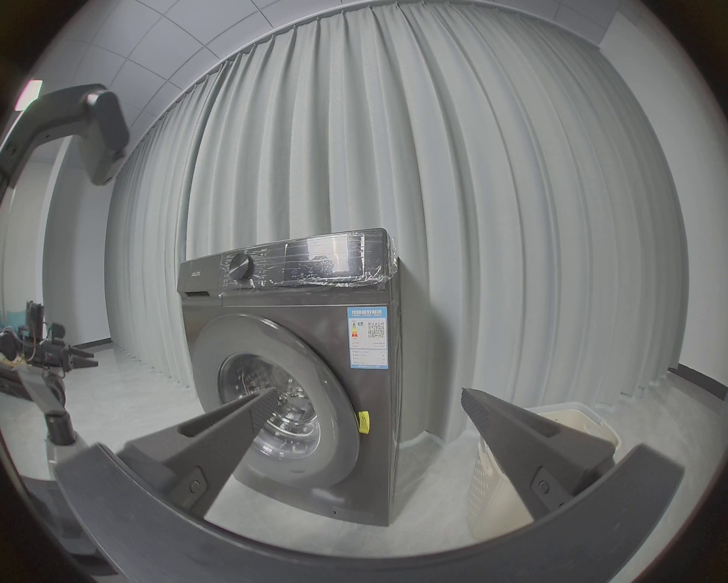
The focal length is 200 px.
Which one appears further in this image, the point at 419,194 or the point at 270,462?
the point at 419,194

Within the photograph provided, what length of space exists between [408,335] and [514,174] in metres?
0.765

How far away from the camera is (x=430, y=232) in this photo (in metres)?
0.738

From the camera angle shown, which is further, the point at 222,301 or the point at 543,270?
the point at 543,270

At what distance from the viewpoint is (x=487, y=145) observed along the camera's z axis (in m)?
0.603

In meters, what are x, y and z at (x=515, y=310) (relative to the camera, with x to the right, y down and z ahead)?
(0.577, 0.077, 0.633)

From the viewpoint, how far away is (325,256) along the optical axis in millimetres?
331

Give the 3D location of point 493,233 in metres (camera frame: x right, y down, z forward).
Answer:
(0.505, -0.220, 0.665)

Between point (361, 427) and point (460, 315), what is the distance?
53.3 centimetres

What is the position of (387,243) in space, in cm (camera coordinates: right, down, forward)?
(3.9, -7.6, 31.7)

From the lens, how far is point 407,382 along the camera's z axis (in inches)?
29.21

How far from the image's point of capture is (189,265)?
423 mm

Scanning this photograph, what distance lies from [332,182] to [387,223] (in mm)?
347

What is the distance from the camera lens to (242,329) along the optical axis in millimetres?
377

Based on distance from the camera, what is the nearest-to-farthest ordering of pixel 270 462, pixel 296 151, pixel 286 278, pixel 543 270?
pixel 286 278, pixel 270 462, pixel 543 270, pixel 296 151

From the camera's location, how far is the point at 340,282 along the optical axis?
32.0cm

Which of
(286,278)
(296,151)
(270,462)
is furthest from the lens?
(296,151)

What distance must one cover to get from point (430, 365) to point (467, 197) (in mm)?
700

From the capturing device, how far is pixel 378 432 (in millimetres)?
337

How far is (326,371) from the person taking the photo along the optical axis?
347mm

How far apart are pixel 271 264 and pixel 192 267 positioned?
0.288 metres

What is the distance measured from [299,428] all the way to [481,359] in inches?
28.48

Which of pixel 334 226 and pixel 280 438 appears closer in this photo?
pixel 280 438
